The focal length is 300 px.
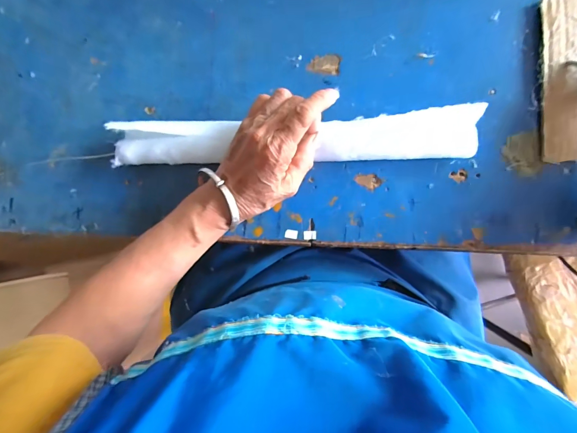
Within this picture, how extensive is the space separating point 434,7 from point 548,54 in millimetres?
112

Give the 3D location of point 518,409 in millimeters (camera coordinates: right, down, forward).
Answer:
(118, 99, 153)

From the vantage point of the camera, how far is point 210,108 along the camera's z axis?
0.999 ft

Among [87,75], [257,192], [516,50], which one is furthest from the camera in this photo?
[87,75]

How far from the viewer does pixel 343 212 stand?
0.296 m

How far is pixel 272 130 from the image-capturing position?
0.232 m

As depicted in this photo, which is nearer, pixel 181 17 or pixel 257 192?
pixel 257 192

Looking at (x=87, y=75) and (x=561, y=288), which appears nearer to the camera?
(x=87, y=75)

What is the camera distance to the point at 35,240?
0.554 metres

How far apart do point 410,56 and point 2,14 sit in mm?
418

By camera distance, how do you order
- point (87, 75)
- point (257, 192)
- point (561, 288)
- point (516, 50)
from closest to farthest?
1. point (257, 192)
2. point (516, 50)
3. point (87, 75)
4. point (561, 288)

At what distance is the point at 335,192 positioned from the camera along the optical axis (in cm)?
29.7

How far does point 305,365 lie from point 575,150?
309mm

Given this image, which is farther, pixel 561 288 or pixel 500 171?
pixel 561 288

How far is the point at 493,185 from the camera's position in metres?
0.283

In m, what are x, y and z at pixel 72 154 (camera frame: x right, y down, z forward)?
(-0.228, -0.065, 0.314)

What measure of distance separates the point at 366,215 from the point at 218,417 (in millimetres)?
214

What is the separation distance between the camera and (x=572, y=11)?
267 mm

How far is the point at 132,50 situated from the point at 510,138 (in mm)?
381

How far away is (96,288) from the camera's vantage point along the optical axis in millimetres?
249

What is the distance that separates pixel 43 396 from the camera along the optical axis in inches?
6.67

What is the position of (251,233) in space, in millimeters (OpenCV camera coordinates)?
(-38, 17, 304)

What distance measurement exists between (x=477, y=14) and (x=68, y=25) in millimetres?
404
